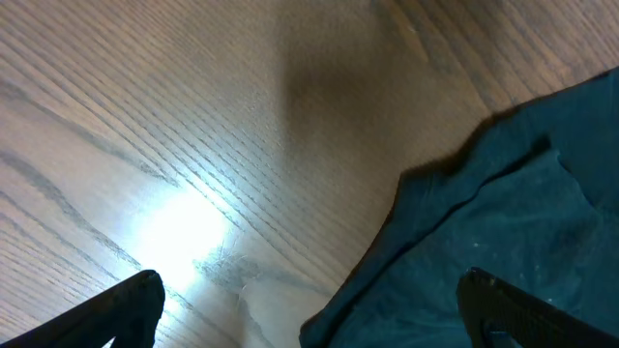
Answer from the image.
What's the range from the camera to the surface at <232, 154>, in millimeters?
224 millimeters
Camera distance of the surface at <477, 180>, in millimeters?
245 millimeters
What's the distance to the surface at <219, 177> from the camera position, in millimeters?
227 millimeters
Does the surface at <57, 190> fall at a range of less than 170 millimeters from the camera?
no
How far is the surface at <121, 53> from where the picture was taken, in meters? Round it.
0.21 meters
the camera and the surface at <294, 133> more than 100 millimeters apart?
yes
